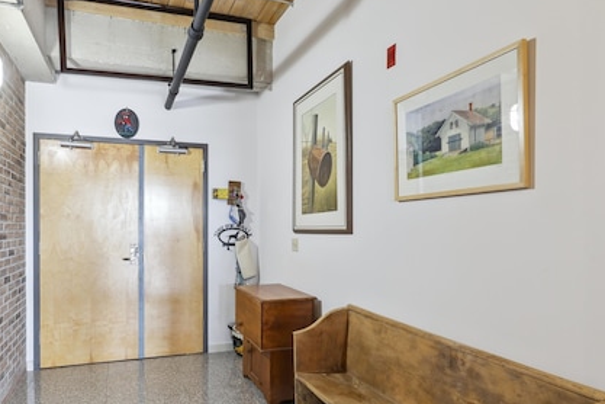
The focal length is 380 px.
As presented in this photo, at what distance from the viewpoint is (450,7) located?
190cm

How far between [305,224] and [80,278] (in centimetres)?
222

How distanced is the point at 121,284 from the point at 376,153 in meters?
2.72

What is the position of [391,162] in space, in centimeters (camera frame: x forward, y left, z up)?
(223, -47, 21)

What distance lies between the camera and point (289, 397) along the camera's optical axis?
2.76 m

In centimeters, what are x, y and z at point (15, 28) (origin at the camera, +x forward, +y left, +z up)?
(243, 200, 120)

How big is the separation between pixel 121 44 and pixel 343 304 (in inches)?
121

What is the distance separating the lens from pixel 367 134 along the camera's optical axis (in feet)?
8.02

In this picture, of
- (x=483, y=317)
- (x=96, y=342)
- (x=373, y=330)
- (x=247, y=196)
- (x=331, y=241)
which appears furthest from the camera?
(x=247, y=196)

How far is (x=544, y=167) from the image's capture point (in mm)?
1478

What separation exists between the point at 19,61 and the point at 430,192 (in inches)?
130

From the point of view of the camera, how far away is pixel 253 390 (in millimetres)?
2945

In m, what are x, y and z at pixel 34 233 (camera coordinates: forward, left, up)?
(3.18, 2.52, -0.29)

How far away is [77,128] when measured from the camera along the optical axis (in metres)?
3.40

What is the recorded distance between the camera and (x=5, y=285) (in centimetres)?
257

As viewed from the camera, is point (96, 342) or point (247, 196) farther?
point (247, 196)

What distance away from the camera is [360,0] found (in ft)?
8.46

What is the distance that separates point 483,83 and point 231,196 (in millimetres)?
2742

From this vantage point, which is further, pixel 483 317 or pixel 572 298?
pixel 483 317

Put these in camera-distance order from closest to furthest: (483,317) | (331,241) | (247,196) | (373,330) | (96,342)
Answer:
(483,317), (373,330), (331,241), (96,342), (247,196)

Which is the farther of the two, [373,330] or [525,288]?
[373,330]

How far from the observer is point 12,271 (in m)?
2.76

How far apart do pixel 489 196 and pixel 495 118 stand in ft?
1.01
